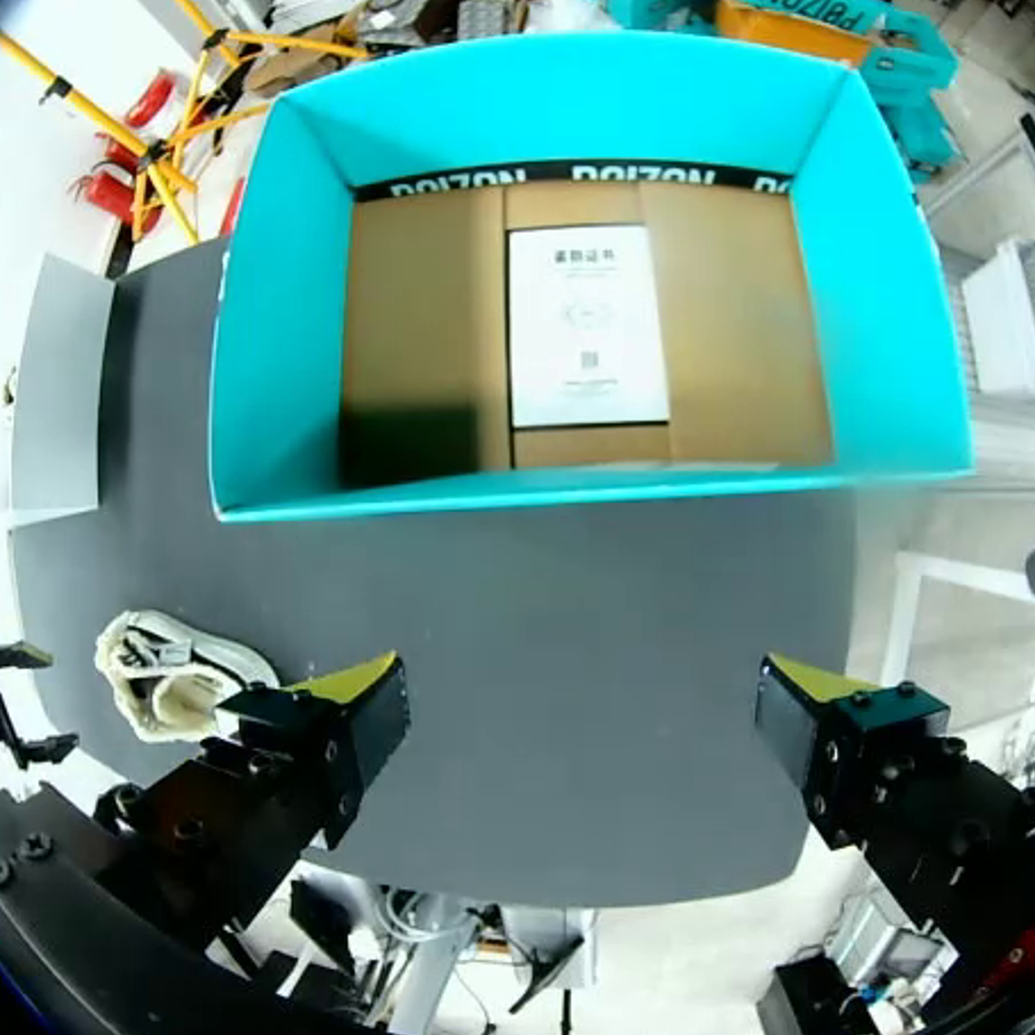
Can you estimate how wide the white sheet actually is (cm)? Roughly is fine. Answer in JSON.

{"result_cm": 11}

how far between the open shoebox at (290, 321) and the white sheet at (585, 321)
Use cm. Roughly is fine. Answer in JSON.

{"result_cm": 21}

